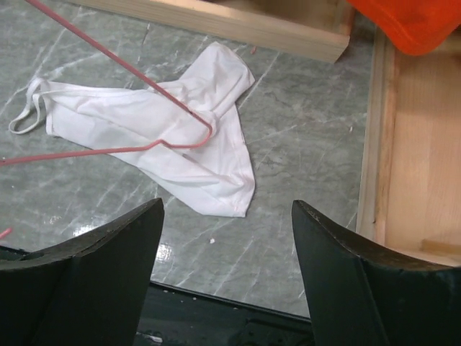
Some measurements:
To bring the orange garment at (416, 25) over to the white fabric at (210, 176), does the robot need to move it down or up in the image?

down

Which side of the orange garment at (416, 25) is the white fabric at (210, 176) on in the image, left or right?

left

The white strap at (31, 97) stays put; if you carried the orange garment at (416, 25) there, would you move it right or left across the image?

left

